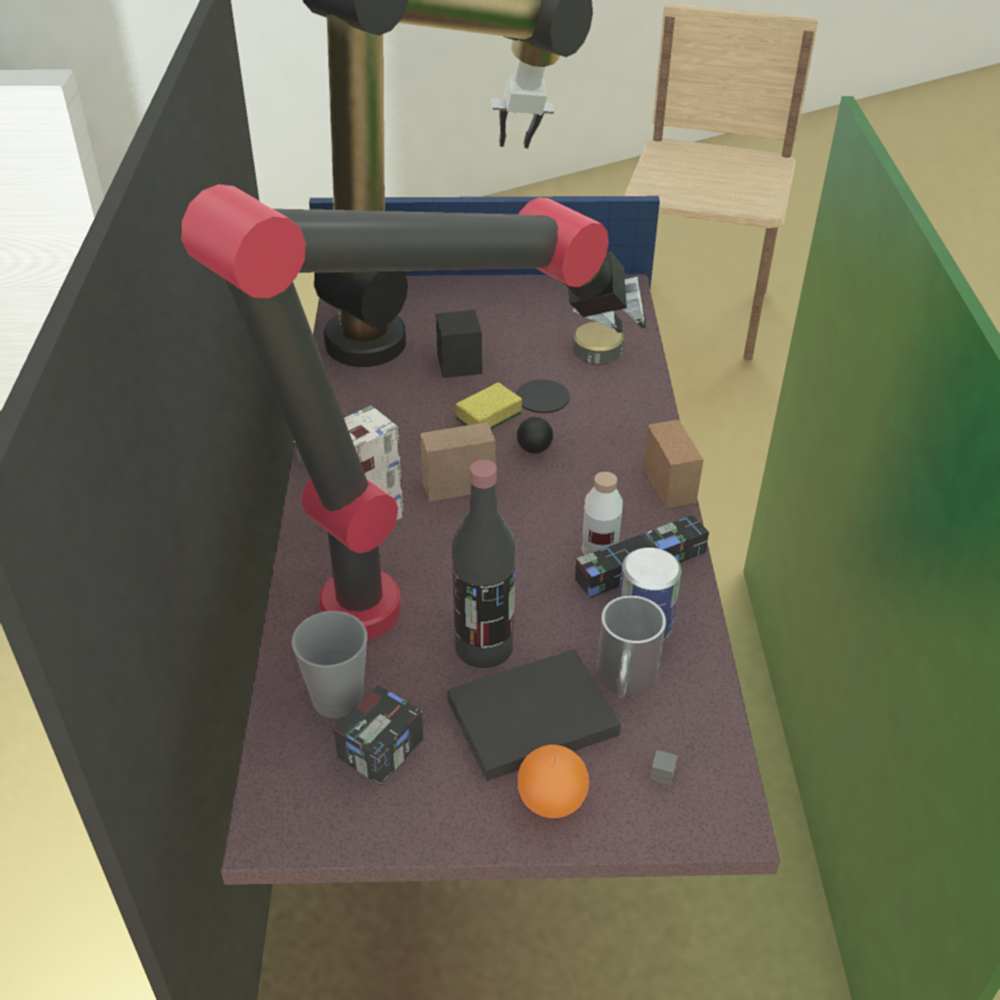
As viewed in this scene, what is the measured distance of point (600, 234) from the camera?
1.394 m

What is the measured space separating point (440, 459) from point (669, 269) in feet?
7.667

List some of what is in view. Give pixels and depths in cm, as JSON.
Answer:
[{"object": "box", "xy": [459, 343], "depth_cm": 190.8}, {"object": "cube", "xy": [663, 767], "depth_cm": 134.1}]

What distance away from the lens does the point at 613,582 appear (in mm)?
1576

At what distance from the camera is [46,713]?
106.3 centimetres

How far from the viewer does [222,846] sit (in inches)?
68.35

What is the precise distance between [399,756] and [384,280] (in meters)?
0.847

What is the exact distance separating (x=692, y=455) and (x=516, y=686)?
17.95 inches

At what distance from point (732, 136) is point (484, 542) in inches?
143.84

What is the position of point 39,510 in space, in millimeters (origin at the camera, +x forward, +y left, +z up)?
(1019, 403, -9)

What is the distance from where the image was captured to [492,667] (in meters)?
1.483

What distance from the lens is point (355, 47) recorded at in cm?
165.9

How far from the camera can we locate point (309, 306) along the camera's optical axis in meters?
3.626

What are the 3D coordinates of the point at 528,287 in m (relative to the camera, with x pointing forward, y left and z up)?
(2.164, -0.053, 0.395)

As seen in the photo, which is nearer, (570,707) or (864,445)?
(570,707)

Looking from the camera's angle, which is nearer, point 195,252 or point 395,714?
point 195,252

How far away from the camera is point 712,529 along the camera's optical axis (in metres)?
2.881
